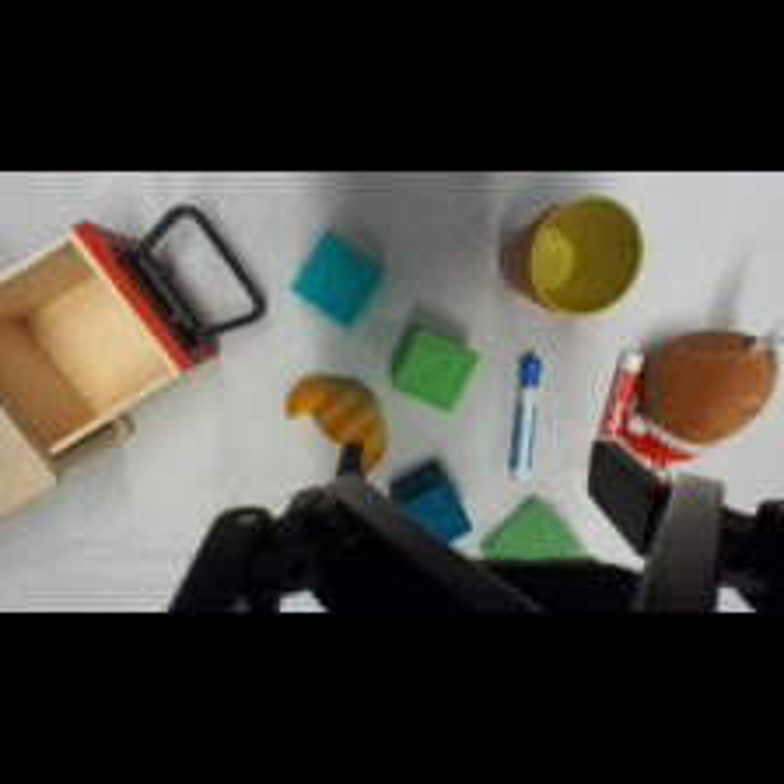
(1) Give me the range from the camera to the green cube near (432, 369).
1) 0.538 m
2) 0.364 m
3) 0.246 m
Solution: 2
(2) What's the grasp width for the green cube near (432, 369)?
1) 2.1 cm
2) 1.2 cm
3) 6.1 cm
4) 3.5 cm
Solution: 3
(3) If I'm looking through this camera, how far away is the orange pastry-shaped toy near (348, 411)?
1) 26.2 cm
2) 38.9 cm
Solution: 2
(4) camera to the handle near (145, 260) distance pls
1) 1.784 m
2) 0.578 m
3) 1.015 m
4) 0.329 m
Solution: 4
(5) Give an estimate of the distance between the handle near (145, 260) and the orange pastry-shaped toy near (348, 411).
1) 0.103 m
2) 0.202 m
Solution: 2
